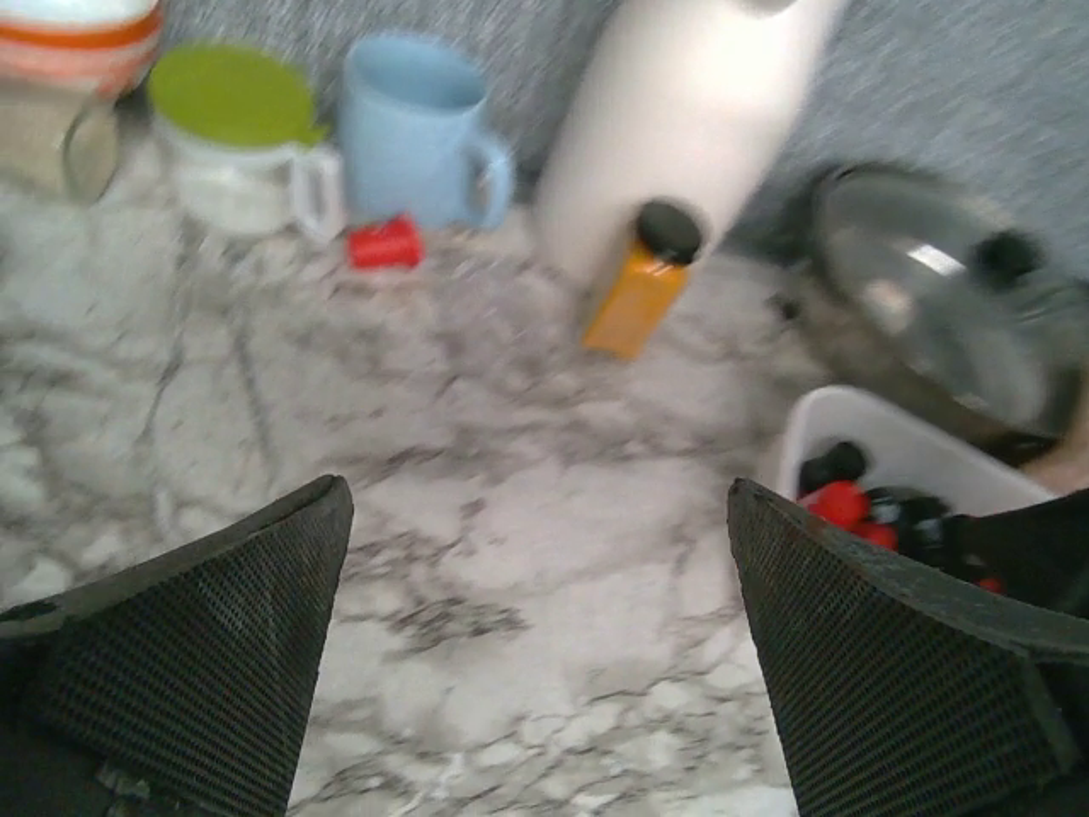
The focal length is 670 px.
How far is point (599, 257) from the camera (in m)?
0.445
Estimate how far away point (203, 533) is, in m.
0.316
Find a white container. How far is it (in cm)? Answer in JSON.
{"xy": [689, 97], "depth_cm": 36.0}
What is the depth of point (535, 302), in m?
0.464
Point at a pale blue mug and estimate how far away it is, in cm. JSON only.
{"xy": [421, 152], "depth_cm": 40.5}
